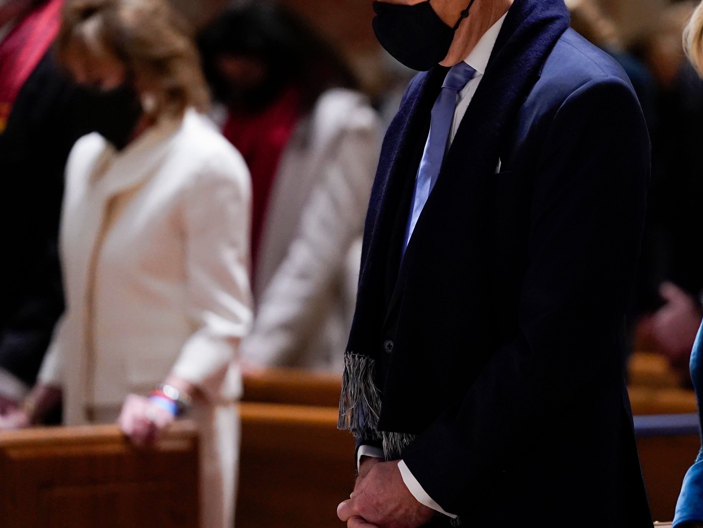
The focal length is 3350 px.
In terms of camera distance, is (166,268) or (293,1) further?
(293,1)

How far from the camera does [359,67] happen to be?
55.8ft

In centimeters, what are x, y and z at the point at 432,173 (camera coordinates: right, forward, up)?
(12, 489, 13)

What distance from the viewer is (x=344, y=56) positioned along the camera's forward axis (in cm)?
1627

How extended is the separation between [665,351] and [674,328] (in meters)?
0.17

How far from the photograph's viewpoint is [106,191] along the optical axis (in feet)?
24.8

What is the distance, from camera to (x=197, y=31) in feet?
52.3

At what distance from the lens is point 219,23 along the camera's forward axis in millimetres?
10328

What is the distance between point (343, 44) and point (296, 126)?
280 inches

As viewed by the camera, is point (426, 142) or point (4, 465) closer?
point (426, 142)

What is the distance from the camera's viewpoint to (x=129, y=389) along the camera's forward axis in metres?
7.62

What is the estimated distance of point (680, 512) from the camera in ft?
15.9

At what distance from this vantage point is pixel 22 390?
26.0 ft

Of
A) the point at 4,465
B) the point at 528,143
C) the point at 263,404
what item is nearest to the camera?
the point at 528,143

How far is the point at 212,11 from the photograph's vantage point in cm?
1775

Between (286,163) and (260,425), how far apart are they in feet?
6.50

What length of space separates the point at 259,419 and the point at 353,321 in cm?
334

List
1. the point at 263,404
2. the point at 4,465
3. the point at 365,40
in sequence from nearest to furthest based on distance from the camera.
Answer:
1. the point at 4,465
2. the point at 263,404
3. the point at 365,40

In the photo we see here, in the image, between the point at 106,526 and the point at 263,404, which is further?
the point at 263,404

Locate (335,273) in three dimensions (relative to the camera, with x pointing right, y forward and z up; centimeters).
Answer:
(-5, 1015, -3)

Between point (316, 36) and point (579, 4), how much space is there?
2.36m

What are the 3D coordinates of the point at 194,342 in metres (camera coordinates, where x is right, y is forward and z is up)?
(-0.34, 7.37, -0.17)

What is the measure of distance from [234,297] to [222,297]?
5cm
